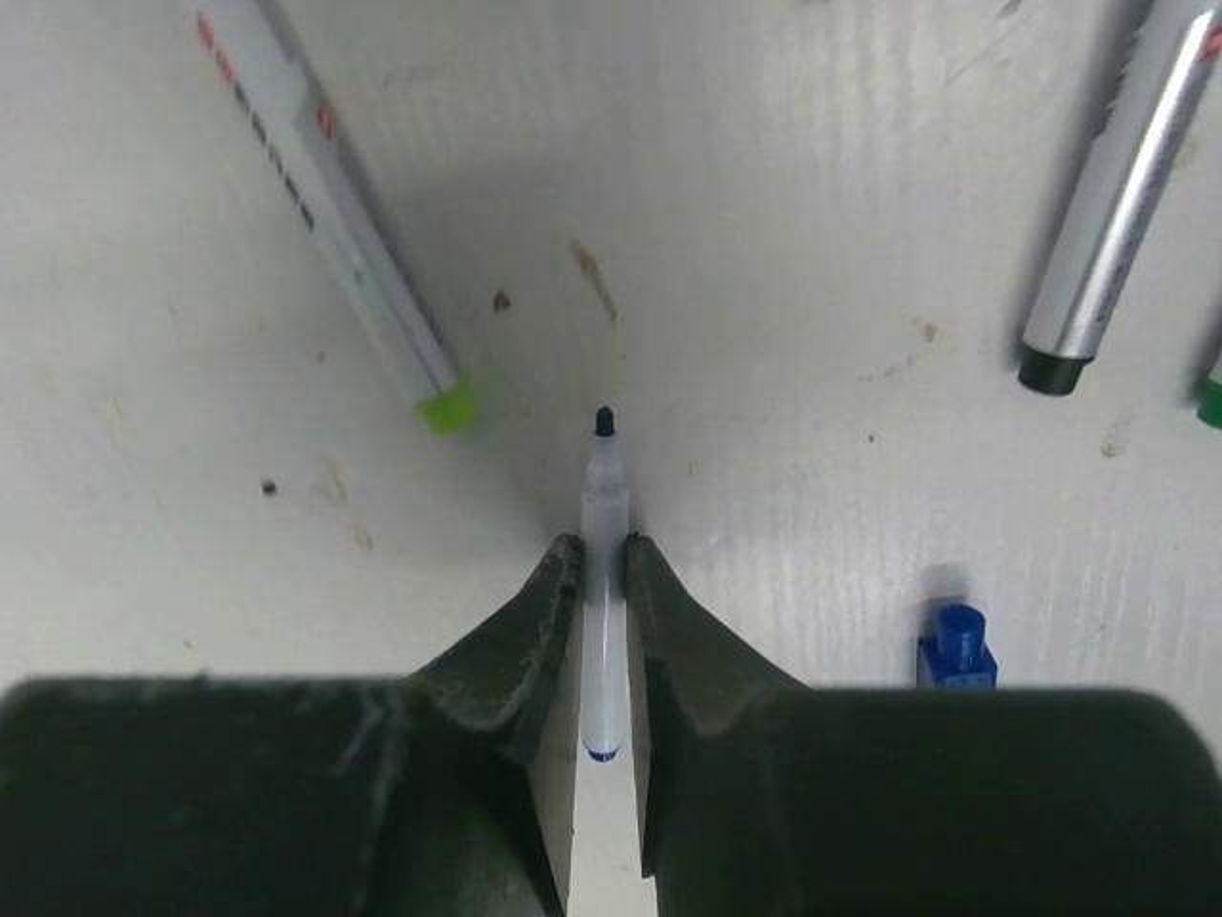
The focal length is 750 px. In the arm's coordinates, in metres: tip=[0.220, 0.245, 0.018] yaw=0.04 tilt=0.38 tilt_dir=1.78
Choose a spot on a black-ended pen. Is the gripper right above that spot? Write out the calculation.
Black-ended pen: at (1177, 39)
Going straight down, the gripper lands at: (606, 551)
Error right in the picture ≈ 0.074 m
Error up in the picture ≈ 0.089 m
Picture right, in the arm's axes = (cos(yaw), sin(yaw)) = (cos(0.04), sin(0.04)) = (0.999, 0.040)
Picture up, in the arm's axes = (-sin(yaw), cos(yaw)) = (-0.040, 0.999)
Move = error right * picture right + error up * picture up = 0.074 * (0.999, 0.040) + 0.089 * (-0.040, 0.999) = (0.070, 0.092) m
Target = tip + move = (0.220, 0.245) + (0.070, 0.092) = (0.290, 0.337) m
Length of the move = sqrt(0.070^2 + 0.092^2) = 0.116 m
Lined up (within 0.02 m)? 0.116 >= 0.02, so no
